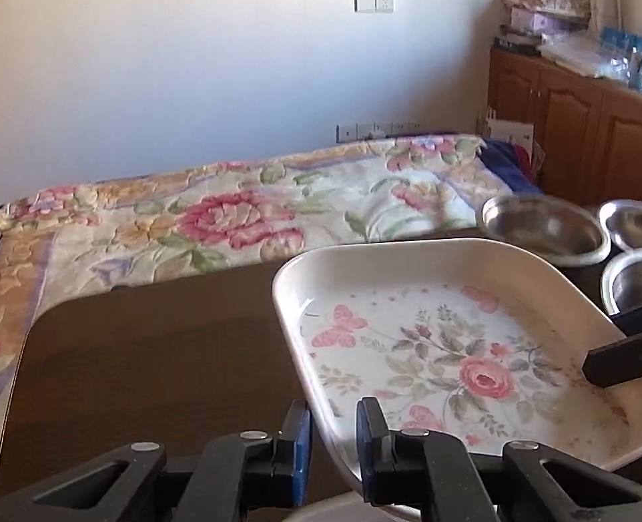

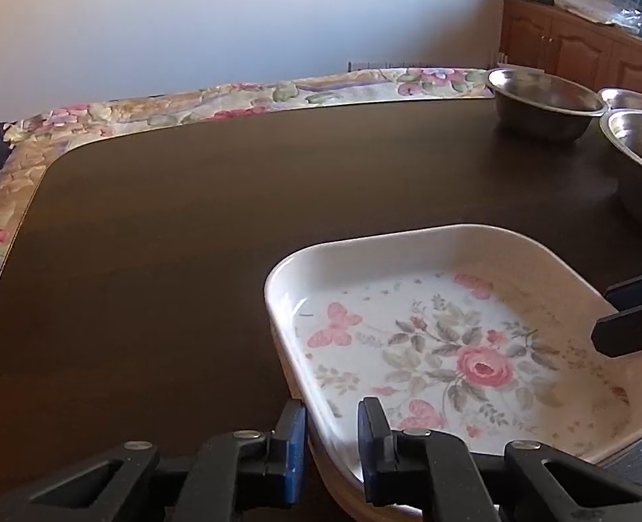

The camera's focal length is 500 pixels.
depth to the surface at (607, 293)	7.8 in
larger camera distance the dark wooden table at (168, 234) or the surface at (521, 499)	the dark wooden table at (168, 234)
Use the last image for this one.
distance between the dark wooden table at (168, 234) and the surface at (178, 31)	71.3 in
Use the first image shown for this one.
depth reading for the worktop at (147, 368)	13.3 in
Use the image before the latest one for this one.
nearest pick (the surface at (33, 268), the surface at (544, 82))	the surface at (33, 268)
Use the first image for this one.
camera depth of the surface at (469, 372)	7.3 in
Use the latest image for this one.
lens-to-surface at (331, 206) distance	12.6 in
